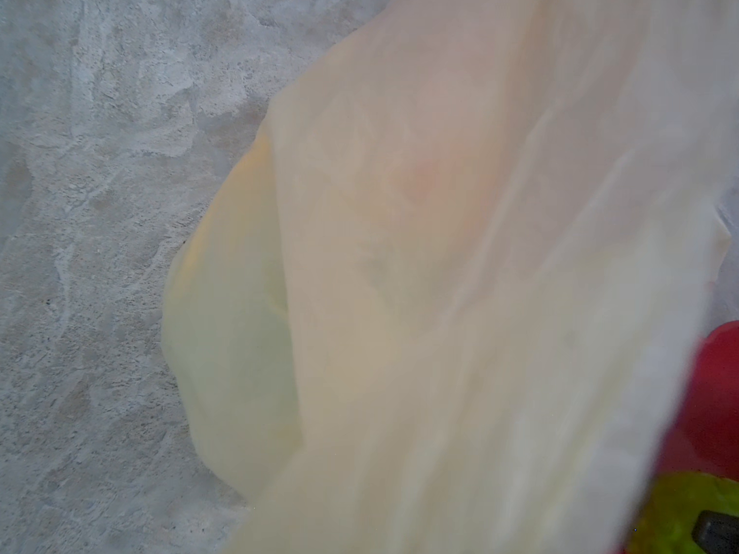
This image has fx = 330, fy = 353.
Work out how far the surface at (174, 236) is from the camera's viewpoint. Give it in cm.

That's 18.4 cm.

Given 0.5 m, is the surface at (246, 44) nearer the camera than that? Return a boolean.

True

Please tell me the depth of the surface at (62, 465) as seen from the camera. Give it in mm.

The camera is 140 mm from the surface at (62, 465).

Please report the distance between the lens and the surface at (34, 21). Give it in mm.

Depth: 197 mm.

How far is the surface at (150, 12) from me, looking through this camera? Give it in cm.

Roughly 22.1 cm.

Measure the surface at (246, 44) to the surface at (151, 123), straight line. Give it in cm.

8.9 cm or so.

